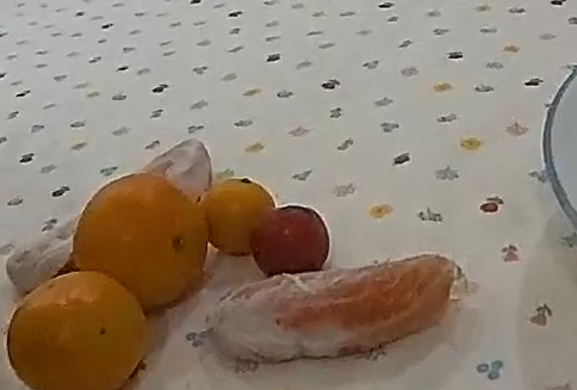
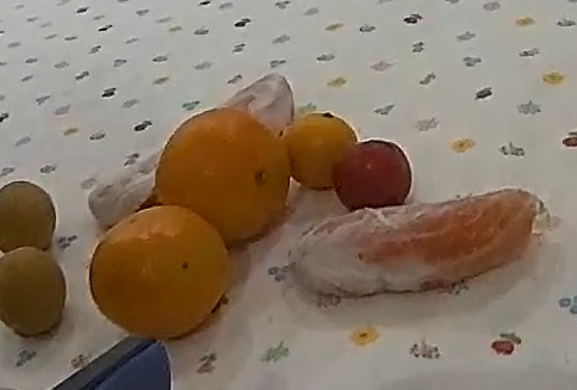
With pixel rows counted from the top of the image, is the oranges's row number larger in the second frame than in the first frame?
no
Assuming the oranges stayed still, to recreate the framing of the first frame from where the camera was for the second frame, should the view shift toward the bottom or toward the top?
toward the top
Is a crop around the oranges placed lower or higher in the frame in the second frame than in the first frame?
higher
